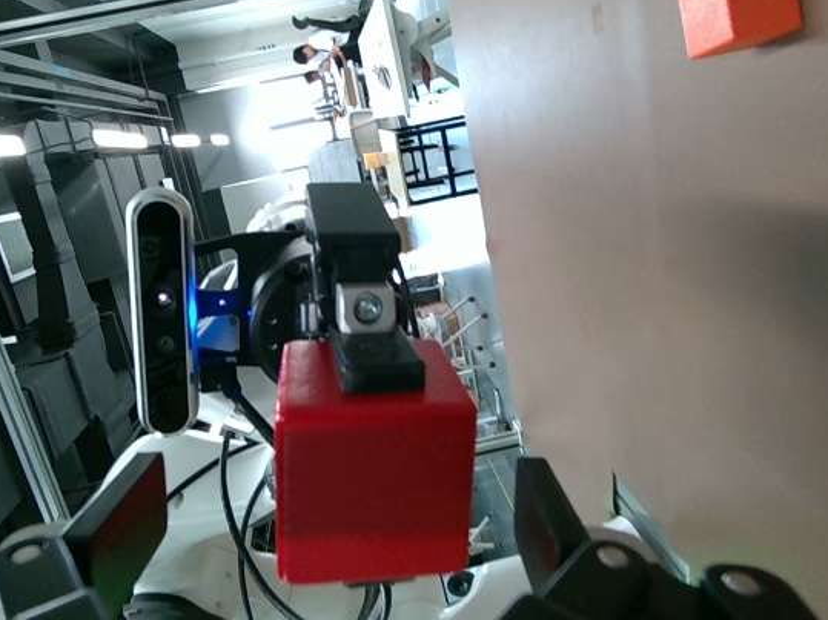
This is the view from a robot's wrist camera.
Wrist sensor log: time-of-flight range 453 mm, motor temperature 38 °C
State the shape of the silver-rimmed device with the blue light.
A long rounded bar

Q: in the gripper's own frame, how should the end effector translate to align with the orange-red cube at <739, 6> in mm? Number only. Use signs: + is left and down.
(-239, -192)

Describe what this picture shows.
A robot gripper holds a red block beside a brownish surface in a workshop-like room, with another robot arm and its camera in view and people in the background.

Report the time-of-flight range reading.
453 mm

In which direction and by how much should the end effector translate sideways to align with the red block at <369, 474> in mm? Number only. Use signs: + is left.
-7

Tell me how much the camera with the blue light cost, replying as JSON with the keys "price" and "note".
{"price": null, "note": "The price can't be told from the photo."}

